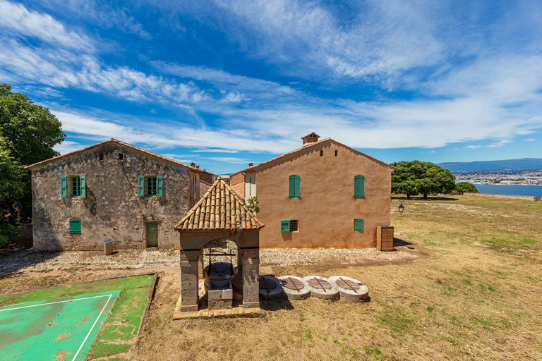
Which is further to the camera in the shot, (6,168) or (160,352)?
(6,168)

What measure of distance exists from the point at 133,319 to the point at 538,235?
31.2m

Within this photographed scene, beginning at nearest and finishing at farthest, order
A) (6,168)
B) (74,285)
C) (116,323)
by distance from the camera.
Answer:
(116,323) → (74,285) → (6,168)

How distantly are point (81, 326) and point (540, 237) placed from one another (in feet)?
105

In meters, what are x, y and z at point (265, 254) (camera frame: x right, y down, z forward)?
(-0.42, 5.13, 14.80)

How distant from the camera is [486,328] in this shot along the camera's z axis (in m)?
7.60

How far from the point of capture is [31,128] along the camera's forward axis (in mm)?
15680

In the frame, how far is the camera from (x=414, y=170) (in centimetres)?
4956

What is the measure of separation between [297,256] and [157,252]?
9.72 meters

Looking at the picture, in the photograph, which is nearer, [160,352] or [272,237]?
[160,352]

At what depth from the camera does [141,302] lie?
353 inches

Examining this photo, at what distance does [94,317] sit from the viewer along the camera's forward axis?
25.9 feet

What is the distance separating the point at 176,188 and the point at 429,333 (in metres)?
15.3

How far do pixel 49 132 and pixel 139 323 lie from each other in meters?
18.7

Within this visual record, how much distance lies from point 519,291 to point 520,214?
27.9 metres

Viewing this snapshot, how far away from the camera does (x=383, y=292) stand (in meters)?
9.99

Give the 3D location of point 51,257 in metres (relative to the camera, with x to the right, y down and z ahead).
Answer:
(-14.20, 5.01, 13.80)

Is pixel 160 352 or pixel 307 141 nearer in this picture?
pixel 160 352

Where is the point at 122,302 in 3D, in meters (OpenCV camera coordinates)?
(-6.28, 5.15, 9.00)

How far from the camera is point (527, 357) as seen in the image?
21.3 ft

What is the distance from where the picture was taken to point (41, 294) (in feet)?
31.6

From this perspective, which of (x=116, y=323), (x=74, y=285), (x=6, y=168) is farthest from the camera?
(x=6, y=168)

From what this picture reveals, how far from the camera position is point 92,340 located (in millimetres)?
6727
